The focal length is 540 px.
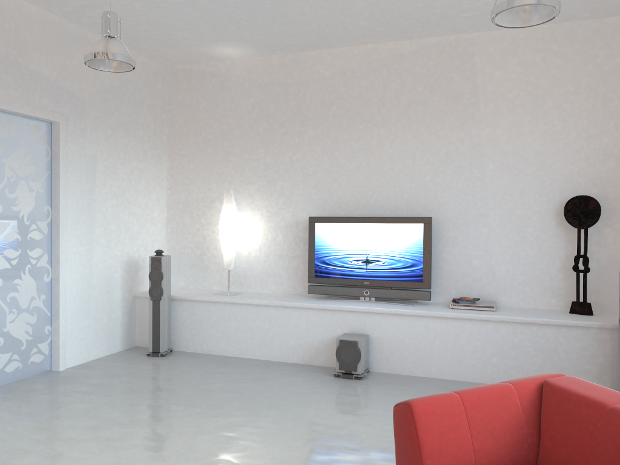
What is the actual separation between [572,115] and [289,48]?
3.11 m

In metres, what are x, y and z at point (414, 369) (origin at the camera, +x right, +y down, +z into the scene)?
(1.03, 1.35, 5.28)

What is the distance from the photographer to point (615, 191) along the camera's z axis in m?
5.18

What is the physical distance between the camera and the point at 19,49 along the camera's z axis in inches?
192

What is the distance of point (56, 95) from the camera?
5.28m

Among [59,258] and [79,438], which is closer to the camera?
[79,438]

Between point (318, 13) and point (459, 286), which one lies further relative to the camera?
point (459, 286)

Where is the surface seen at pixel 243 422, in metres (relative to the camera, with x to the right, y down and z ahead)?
(-0.50, 1.42, 4.01)

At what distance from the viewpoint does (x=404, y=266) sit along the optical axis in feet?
18.6

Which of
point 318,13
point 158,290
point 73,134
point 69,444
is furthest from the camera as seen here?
point 158,290

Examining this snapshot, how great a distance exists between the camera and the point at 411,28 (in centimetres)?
550

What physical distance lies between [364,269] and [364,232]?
1.31 feet

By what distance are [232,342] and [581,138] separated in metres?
4.20

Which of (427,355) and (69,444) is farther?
(427,355)

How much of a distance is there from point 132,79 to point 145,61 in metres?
0.37

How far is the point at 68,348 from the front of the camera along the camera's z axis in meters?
5.46

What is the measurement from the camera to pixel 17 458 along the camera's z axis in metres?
3.37

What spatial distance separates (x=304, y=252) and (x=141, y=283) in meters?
2.04

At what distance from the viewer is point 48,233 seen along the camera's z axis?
5321mm

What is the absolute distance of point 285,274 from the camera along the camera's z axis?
6.40 meters

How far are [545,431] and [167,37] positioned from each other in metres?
5.25

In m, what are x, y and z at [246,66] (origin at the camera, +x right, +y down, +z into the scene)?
(-0.77, -2.03, 6.55)

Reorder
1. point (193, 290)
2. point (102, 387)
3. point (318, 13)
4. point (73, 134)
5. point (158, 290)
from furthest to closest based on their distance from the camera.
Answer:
point (193, 290) → point (158, 290) → point (73, 134) → point (318, 13) → point (102, 387)
